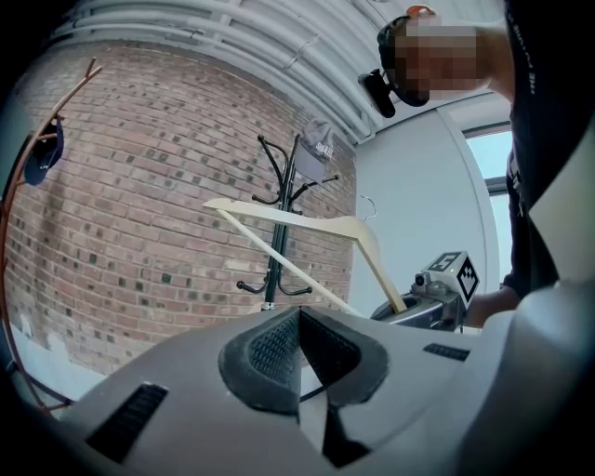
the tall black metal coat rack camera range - 0.49 metres
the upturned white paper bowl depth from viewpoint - Not in the image
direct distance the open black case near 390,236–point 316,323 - Open black case not visible
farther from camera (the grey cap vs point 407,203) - Point 407,203
